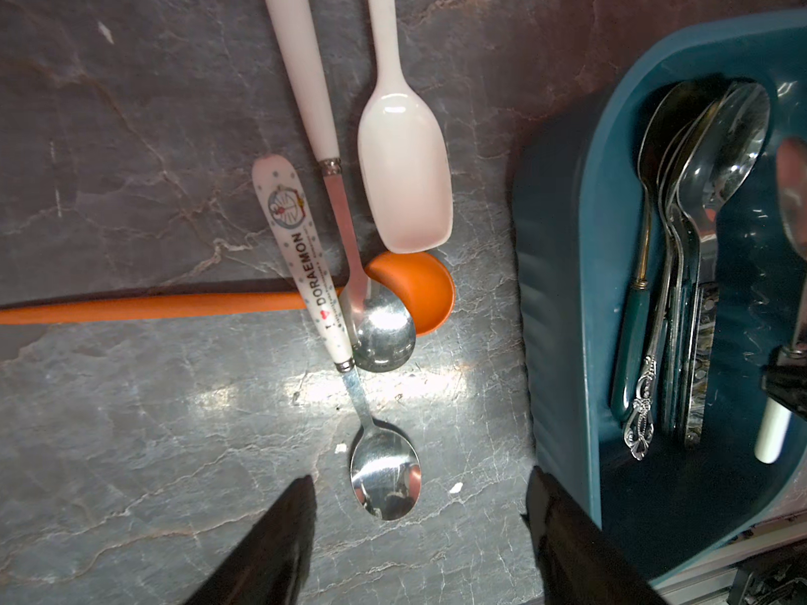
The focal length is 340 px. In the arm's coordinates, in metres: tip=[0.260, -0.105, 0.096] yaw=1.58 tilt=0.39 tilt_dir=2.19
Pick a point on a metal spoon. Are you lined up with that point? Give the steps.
Metal spoon: pixel (382, 330)
Going straight down, the gripper lands at: (373, 370)
Gap right in the picture ≈ 0.004 m
Gap up in the picture ≈ 0.021 m
Picture right, in the arm's axes = (cos(yaw), sin(yaw)) = (cos(1.58), sin(1.58)) = (-0.009, 1.000)
Picture up, in the arm's axes = (-sin(yaw), cos(yaw)) = (-1.000, -0.009)
Move = gap right * picture right + gap up * picture up = 0.004 * (-0.009, 1.000) + 0.021 * (-1.000, -0.009) = (-0.021, 0.004) m
New position = tip + move = (0.260, -0.105) + (-0.021, 0.004) = (0.239, -0.101) m
Distance to move = sqrt((-0.021)^2 + 0.004^2) = 0.021 m
Lined up (within 0.02 m)? 0.021 >= 0.02, so no
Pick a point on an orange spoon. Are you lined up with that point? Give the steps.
Orange spoon: pixel (415, 276)
Going straight down, the gripper lands at: (373, 370)
Gap right in the picture ≈ 0.019 m
Gap up in the picture ≈ 0.045 m
Picture right, in the arm's axes = (cos(yaw), sin(yaw)) = (cos(1.58), sin(1.58)) = (-0.009, 1.000)
Picture up, in the arm's axes = (-sin(yaw), cos(yaw)) = (-1.000, -0.009)
Move = gap right * picture right + gap up * picture up = 0.019 * (-0.009, 1.000) + 0.045 * (-1.000, -0.009) = (-0.045, 0.019) m
New position = tip + move = (0.260, -0.105) + (-0.045, 0.019) = (0.215, -0.086) m
Distance to move = sqrt((-0.045)^2 + 0.019^2) = 0.049 m
Lined up (within 0.02 m)? 0.049 >= 0.02, so no
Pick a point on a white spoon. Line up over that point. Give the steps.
White spoon: pixel (405, 169)
Going straight down, the gripper lands at: (373, 370)
Gap right in the picture ≈ 0.016 m
Gap up in the picture ≈ 0.088 m
Picture right, in the arm's axes = (cos(yaw), sin(yaw)) = (cos(1.58), sin(1.58)) = (-0.009, 1.000)
Picture up, in the arm's axes = (-sin(yaw), cos(yaw)) = (-1.000, -0.009)
Move = gap right * picture right + gap up * picture up = 0.016 * (-0.009, 1.000) + 0.088 * (-1.000, -0.009) = (-0.088, 0.015) m
New position = tip + move = (0.260, -0.105) + (-0.088, 0.015) = (0.172, -0.090) m
Distance to move = sqrt((-0.088)^2 + 0.015^2) = 0.089 m
Lined up before the move (within 0.02 m)? 0.089 >= 0.02, so no
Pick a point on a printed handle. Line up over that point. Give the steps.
Printed handle: pixel (277, 183)
Going straight down, the gripper lands at: (373, 370)
Gap right in the picture ≈ -0.033 m
Gap up in the picture ≈ 0.080 m
Picture right, in the arm's axes = (cos(yaw), sin(yaw)) = (cos(1.58), sin(1.58)) = (-0.009, 1.000)
Picture up, in the arm's axes = (-sin(yaw), cos(yaw)) = (-1.000, -0.009)
Move = gap right * picture right + gap up * picture up = -0.033 * (-0.009, 1.000) + 0.080 * (-1.000, -0.009) = (-0.080, -0.034) m
New position = tip + move = (0.260, -0.105) + (-0.080, -0.034) = (0.180, -0.139) m
Distance to move = sqrt((-0.080)^2 + (-0.034)^2) = 0.087 m
Lined up before the move (within 0.02 m)? 0.087 >= 0.02, so no
